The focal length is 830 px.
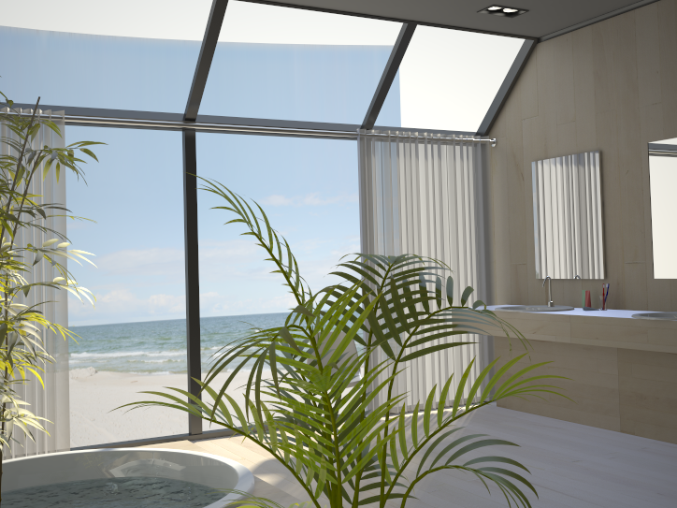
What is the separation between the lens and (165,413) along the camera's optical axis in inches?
615

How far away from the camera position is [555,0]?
523cm

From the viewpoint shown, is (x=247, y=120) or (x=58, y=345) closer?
(x=58, y=345)

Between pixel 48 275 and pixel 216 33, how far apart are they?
5.89ft

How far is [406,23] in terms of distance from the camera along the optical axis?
18.4ft

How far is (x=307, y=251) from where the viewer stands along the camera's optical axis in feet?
53.8

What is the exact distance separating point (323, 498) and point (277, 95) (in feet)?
42.9

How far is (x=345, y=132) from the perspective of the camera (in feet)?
19.4

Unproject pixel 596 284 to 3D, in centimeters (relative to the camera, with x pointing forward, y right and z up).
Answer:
(571, 176, -21)

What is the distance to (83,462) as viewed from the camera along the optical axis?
4431 mm

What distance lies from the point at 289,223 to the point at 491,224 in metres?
10.1

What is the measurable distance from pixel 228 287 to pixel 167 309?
1232 millimetres

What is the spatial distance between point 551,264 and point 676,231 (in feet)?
3.51

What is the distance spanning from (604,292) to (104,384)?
11574 millimetres

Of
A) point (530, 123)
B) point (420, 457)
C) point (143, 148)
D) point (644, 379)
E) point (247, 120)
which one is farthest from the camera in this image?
point (143, 148)

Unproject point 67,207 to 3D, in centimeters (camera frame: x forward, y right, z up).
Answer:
(1501, -496, 86)

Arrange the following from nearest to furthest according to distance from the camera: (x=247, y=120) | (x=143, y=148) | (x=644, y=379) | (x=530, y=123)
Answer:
(x=644, y=379), (x=247, y=120), (x=530, y=123), (x=143, y=148)

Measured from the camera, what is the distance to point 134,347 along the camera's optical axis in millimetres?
15437

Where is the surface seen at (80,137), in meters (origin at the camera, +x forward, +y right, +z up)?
(15.12, -4.76, 2.14)

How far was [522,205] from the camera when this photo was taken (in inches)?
249

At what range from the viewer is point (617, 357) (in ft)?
17.7

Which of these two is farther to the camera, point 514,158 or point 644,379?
point 514,158

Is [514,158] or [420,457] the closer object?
[420,457]
